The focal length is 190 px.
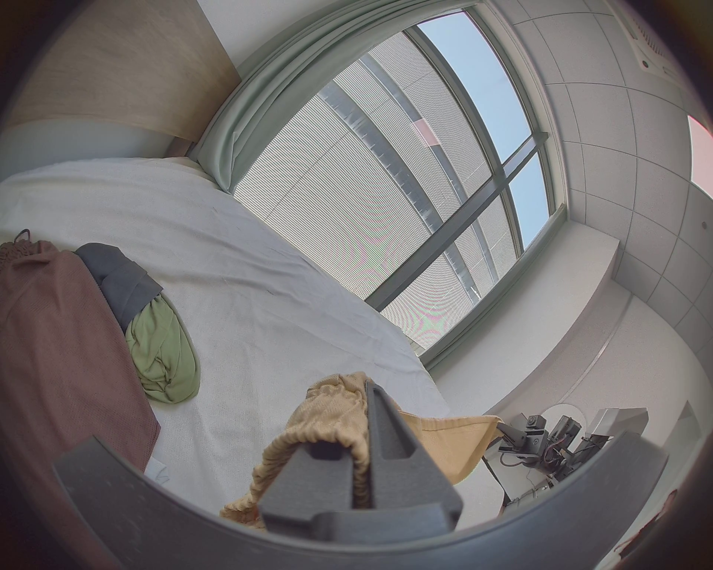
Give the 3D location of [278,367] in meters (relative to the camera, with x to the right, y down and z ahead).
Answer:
(-0.159, 0.168, 0.361)

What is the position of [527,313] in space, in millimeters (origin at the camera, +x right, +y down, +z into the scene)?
(1795, 295, 1593)

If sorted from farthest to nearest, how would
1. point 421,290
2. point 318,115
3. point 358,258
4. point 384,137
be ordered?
1. point 421,290
2. point 358,258
3. point 384,137
4. point 318,115

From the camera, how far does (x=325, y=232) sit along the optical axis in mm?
1231

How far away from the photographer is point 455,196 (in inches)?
55.60

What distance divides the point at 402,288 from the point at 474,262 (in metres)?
0.84

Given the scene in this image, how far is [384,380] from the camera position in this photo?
26.50 inches

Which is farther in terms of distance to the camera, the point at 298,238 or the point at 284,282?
the point at 298,238

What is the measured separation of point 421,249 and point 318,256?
0.84m

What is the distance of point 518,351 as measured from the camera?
148.8cm

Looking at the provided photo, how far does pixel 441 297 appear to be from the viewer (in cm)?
175.1

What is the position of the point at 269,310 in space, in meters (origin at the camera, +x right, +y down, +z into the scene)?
(-0.228, 0.064, 0.477)

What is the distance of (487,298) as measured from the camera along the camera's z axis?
180.6cm

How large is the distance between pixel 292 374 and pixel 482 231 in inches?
73.96

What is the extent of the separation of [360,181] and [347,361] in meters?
1.05

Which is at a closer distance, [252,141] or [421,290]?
[252,141]

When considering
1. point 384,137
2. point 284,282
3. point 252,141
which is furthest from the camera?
point 384,137

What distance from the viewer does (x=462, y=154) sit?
1229 millimetres

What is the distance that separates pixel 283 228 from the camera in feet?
3.68

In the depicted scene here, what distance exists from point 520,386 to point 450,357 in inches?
31.92

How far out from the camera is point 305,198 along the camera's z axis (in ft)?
3.52

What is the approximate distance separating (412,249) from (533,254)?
1.56 meters

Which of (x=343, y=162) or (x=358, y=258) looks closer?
(x=343, y=162)
